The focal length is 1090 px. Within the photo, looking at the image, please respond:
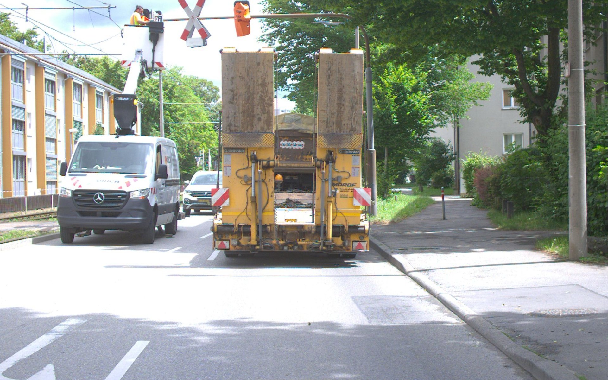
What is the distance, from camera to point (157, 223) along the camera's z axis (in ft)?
73.0

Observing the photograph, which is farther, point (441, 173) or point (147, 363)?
point (441, 173)

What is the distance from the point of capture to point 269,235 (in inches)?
669

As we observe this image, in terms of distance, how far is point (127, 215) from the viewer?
72.5ft

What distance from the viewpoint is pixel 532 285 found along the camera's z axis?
45.4 ft

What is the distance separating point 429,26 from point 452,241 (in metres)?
4.74

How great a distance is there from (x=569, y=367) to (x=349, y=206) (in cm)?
904

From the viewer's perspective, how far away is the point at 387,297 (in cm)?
1355

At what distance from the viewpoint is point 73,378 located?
321 inches

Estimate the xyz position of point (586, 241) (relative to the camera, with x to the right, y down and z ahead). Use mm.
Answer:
(4247, 818, 16176)

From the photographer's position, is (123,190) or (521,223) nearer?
(123,190)

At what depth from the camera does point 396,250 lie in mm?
19993

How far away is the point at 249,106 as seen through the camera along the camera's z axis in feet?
55.1

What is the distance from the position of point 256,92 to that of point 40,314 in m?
6.18

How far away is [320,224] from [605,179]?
504cm

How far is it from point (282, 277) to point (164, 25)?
1551 cm

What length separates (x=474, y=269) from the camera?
16.2 m

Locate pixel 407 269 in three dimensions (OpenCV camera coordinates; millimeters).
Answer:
(1672, 1307, 17256)

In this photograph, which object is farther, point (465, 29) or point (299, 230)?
point (465, 29)

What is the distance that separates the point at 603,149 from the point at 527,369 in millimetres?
11206

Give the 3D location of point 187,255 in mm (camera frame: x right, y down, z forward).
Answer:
(-2089, 1256, 19855)

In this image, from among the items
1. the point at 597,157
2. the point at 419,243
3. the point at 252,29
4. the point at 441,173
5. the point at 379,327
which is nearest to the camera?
the point at 379,327

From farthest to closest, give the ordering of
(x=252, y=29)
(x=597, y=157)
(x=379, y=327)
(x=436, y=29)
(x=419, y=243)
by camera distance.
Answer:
1. (x=252, y=29)
2. (x=436, y=29)
3. (x=419, y=243)
4. (x=597, y=157)
5. (x=379, y=327)
